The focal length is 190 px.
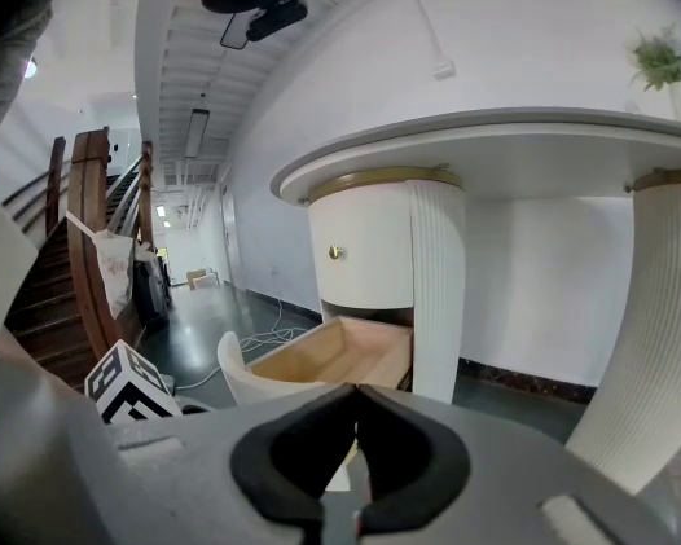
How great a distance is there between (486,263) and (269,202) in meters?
1.879

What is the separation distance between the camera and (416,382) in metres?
0.388

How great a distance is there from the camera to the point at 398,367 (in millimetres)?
358

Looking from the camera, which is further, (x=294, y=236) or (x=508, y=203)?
(x=294, y=236)

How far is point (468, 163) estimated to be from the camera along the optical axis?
0.281m

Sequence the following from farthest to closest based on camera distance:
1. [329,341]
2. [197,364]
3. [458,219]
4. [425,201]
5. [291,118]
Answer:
[291,118] > [197,364] > [329,341] > [458,219] > [425,201]

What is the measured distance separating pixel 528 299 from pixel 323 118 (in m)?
1.512

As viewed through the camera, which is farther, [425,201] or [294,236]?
[294,236]

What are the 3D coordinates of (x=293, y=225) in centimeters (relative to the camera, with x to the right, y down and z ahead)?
(-39.0, -38.6, 159.7)

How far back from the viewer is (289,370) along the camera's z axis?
39.9cm

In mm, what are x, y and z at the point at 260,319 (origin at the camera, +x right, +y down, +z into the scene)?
(-777, 441, 1811)

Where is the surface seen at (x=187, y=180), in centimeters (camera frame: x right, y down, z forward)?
(-332.8, -203.1, 354.8)

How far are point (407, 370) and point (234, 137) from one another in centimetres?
370.5

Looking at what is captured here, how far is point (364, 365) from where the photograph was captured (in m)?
0.444

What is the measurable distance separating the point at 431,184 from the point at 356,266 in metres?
0.207

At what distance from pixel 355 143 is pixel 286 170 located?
0.472 feet

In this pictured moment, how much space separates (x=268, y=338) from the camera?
1.368m

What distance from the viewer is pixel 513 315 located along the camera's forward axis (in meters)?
0.560

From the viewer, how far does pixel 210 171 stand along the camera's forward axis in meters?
3.629

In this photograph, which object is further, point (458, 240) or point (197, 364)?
point (197, 364)

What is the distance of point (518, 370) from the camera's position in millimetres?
541

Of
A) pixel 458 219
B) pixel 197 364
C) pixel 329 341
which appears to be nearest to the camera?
pixel 458 219

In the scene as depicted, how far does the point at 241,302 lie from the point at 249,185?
1.539 metres
